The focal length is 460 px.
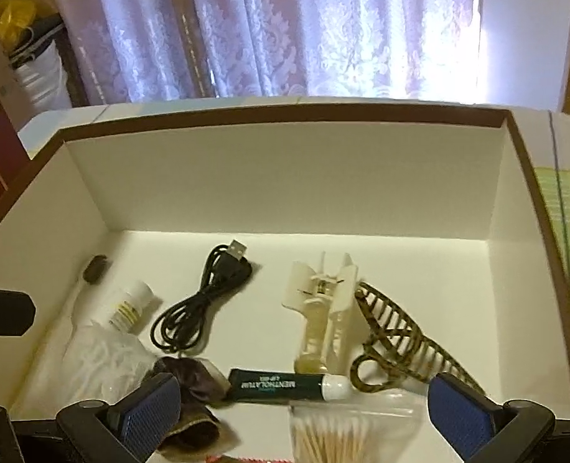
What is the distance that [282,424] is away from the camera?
0.26 metres

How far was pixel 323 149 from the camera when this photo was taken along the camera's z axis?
12.45 inches

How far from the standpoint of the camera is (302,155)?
1.062ft

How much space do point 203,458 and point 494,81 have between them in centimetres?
110.9

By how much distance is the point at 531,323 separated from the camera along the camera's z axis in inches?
7.99

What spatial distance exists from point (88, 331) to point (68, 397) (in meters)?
0.05

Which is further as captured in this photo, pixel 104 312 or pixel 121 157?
pixel 121 157

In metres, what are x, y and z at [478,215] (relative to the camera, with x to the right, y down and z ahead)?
(0.143, -0.013, 0.324)

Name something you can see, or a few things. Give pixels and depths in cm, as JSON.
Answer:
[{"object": "cotton swabs", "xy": [333, 452], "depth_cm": 22.8}]

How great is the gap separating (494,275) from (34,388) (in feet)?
1.16

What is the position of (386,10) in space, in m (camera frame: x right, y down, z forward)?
(0.289, -0.651, 1.232)

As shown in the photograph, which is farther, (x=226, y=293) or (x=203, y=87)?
(x=203, y=87)

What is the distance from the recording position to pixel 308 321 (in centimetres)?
27.7

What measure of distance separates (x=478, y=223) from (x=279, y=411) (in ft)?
0.65

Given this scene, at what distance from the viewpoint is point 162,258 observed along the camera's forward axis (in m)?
0.39

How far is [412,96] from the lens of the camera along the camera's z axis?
1.40 meters

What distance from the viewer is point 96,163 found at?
0.37 meters

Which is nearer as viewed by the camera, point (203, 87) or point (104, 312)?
point (104, 312)
